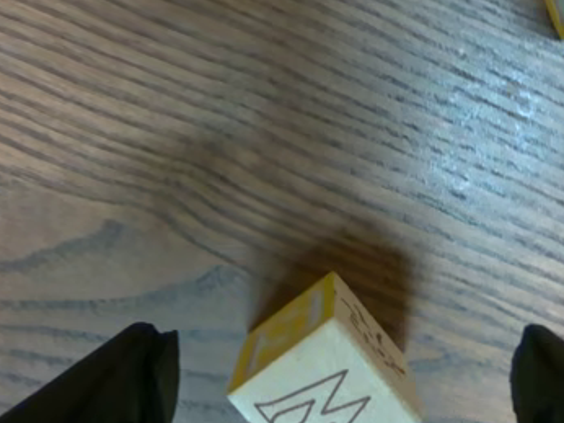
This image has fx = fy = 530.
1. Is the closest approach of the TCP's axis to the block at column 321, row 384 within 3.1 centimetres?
yep
